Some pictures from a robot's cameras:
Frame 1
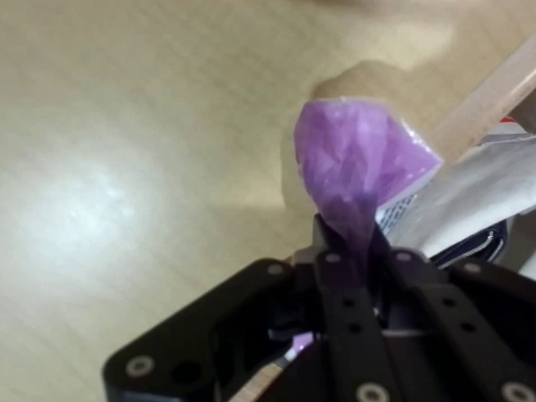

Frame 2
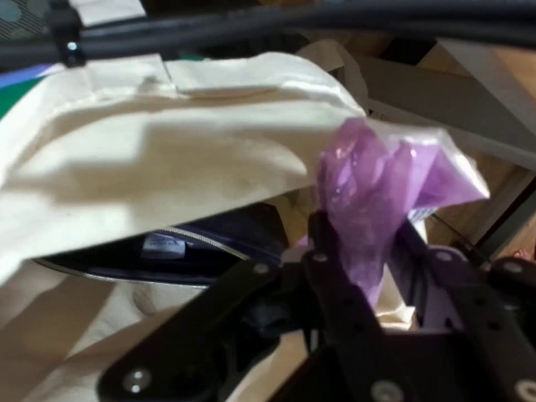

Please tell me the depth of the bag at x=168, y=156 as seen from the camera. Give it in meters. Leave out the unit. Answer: 0.155
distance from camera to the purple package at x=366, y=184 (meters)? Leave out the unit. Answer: 0.139
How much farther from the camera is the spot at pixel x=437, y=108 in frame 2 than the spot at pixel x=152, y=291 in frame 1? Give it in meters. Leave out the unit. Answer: 0.151
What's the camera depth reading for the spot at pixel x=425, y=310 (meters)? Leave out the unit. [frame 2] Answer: 0.130
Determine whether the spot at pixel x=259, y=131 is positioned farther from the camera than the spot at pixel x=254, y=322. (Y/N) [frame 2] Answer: Y
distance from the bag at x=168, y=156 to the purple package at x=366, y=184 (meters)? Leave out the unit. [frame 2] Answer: 0.074
